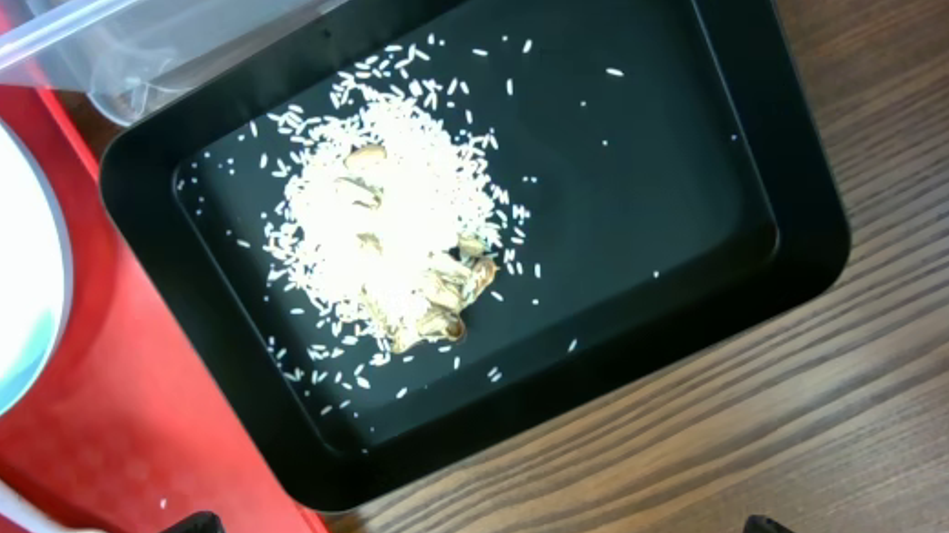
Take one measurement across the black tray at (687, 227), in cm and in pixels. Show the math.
Physical span ≈ 27.1 cm
Opposite edges: (186, 329), (787, 55)
Span in pixels = √((787 - 186)² + (329 - 55)²) = 661 px
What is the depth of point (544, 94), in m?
0.262
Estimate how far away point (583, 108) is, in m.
0.263
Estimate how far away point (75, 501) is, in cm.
31.3
